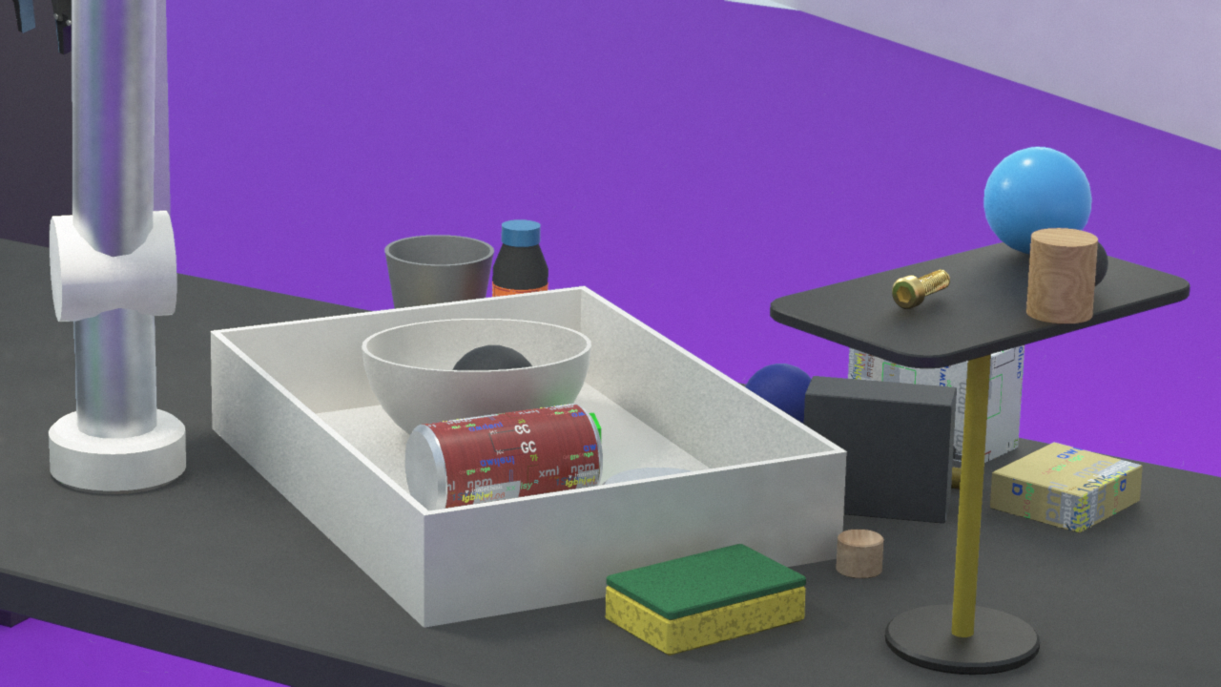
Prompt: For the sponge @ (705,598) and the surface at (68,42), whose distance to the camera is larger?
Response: surface at (68,42)

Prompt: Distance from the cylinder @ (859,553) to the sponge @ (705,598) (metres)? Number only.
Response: 0.15

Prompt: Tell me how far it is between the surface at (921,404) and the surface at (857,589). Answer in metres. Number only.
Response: 0.16

